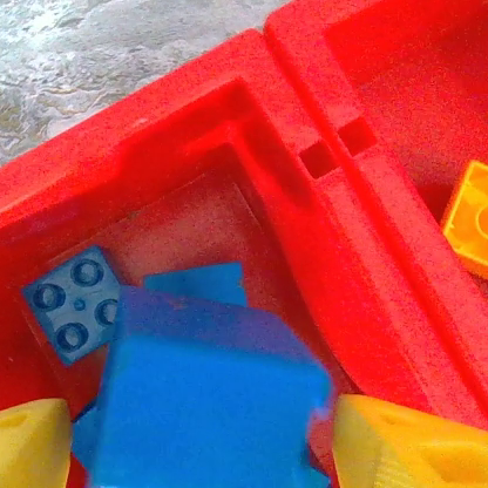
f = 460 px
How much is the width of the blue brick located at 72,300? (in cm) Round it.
Best guess: 3 centimetres.
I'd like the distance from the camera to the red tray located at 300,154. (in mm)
The camera is 102 millimetres from the red tray located at 300,154.
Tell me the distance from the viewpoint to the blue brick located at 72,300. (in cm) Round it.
I'd estimate 16 centimetres.
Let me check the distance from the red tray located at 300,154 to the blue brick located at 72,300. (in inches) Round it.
They're about 4 inches apart.
